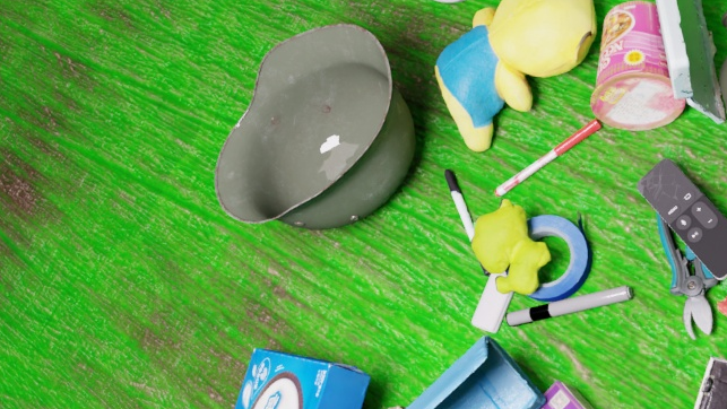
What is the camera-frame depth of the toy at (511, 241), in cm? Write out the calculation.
Edges: (484, 214), (534, 292)
True span across the view ≈ 9.6 cm
Span in the image = √((534 − 484)² + (292 − 214)²) = 93 px
Focal length ≈ 1040 px
Distance from the camera = focal length × true span / span in the image = 1040 × 9.6 / 93 = 107.4 cm
